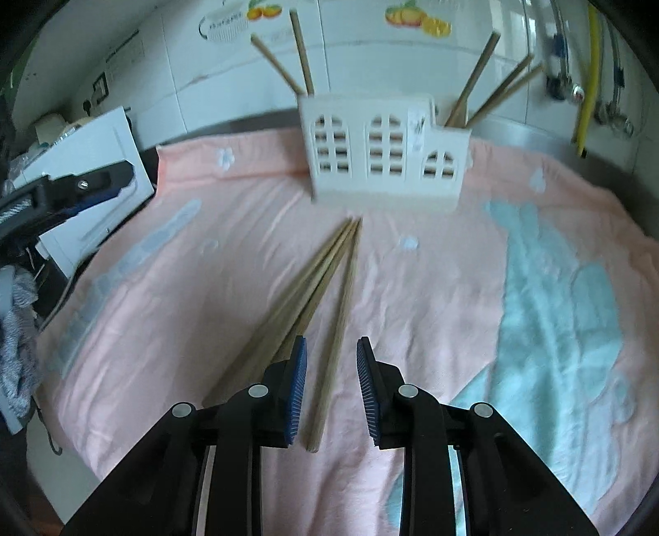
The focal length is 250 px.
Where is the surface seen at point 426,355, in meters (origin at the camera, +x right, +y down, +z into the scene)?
(0.068, 0.052, 0.162)

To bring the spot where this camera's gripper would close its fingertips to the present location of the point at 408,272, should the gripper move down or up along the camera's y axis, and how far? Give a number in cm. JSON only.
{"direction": "up", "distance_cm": 4.3}

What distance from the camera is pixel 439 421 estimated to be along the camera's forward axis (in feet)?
0.20

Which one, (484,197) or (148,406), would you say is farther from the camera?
(484,197)

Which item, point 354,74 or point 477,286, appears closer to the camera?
point 477,286

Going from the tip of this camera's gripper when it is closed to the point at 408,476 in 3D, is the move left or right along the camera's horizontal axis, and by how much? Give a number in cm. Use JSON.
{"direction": "right", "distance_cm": 1.9}

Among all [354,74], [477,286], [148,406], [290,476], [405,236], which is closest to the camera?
[290,476]

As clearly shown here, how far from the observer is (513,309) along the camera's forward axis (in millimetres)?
174

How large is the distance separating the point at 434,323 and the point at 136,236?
0.47 meters

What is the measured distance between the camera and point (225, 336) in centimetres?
19.2

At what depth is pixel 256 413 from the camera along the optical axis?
2.72 inches

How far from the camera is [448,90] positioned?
0.904ft

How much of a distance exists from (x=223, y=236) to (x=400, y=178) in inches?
8.82

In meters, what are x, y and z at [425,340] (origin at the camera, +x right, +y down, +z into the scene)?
(0.070, 0.043, 0.170)

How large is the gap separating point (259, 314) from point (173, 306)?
0.10 meters

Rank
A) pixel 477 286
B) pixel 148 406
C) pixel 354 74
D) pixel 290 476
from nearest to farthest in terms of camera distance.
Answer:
pixel 290 476 → pixel 148 406 → pixel 477 286 → pixel 354 74

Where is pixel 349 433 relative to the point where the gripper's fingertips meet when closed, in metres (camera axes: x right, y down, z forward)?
(0.012, 0.055, 0.003)

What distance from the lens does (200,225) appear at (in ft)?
1.07

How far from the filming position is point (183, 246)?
0.29 m

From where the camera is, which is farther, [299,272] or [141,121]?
[141,121]

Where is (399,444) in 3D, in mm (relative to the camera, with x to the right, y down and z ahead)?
(22, 52, 66)

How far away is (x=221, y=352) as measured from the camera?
182 mm

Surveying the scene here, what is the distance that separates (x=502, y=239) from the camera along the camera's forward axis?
0.24 m

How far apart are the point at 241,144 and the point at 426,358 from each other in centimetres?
44.2

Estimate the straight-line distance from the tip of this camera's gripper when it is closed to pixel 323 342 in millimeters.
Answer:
52

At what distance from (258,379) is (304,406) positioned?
0.128ft

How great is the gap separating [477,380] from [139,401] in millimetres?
262
